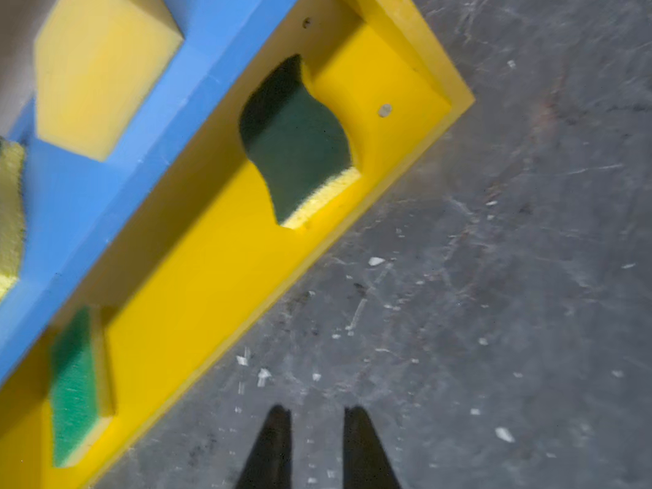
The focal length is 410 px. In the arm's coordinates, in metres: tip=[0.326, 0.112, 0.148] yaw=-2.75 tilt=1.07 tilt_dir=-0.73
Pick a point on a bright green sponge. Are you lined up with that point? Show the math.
Bright green sponge: pixel (80, 388)
Going straight down, the gripper lands at: (496, 408)
Offset right in the image ≈ -0.343 m
Offset up in the image ≈ 0.013 m
Image right, in the arm's axes = (cos(yaw), sin(yaw)) = (cos(-2.75), sin(-2.75)) = (-0.924, -0.382)
Image up, in the arm's axes = (-sin(yaw), cos(yaw)) = (0.382, -0.924)
Move = offset right · image right + offset up · image up = -0.343 · (-0.924, -0.382) + 0.013 · (0.382, -0.924) = (0.322, 0.119) m
Target = tip + move = (0.326, 0.112) + (0.322, 0.119) = (0.648, 0.231) m
Length of the move = √(0.322² + 0.119²) = 0.343 m
Lined up (within 0.02 m)? 0.343 ≥ 0.02, so no
